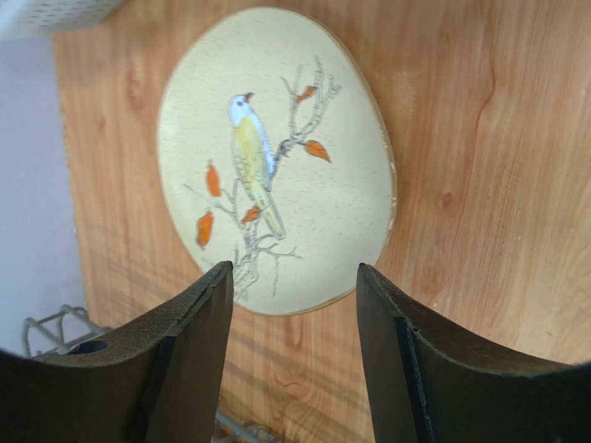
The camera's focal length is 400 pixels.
**The bird drawing at pixel <251, 150> — how far ahead of the fingertips along the approach axis?
(A) 0.140 m
(B) 0.030 m
(C) 0.014 m
(D) 0.065 m**
A

**Can you confirm the jaws are lined up with the bird drawing at pixel <251, 150> to within 0.026 m?
(A) Yes
(B) No**
B

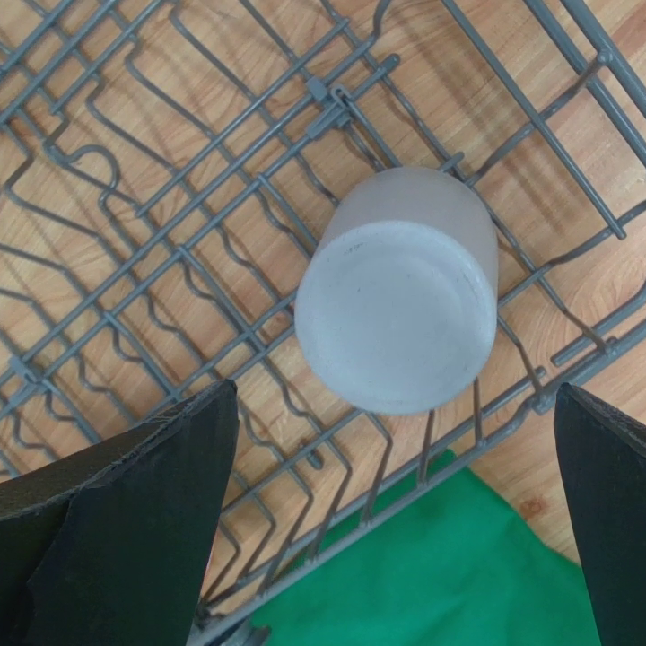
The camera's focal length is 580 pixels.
**The beige handleless cup at pixel <396, 297> — how far ahead of the fingertips along the approach axis?
(A) 0.043 m
(B) 0.022 m
(C) 0.011 m
(D) 0.083 m**
A

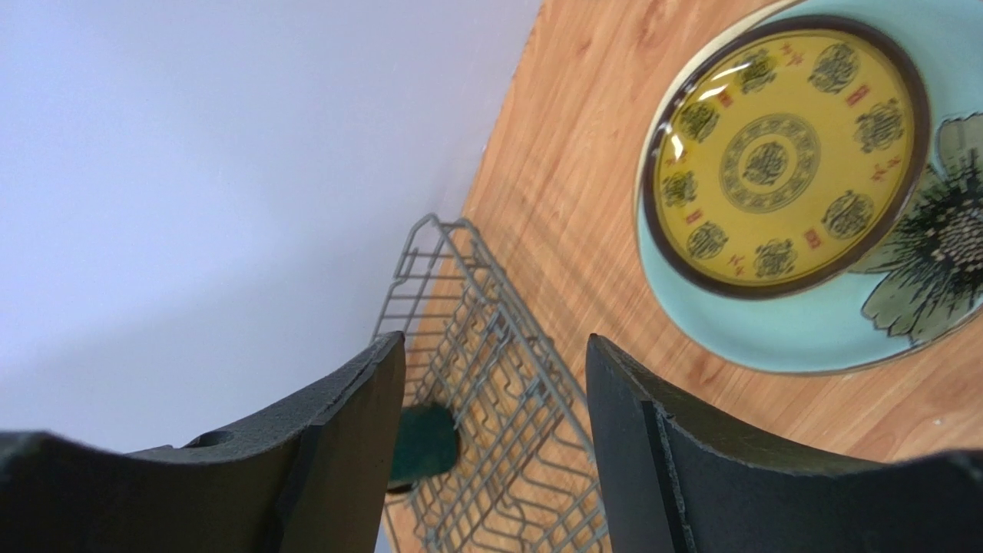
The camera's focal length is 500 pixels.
**The rack at pixel <484, 380> — how far ahead of the fingertips along the approach axis?
(A) 0.123 m
(B) 0.275 m
(C) 0.082 m
(D) 0.184 m**
D

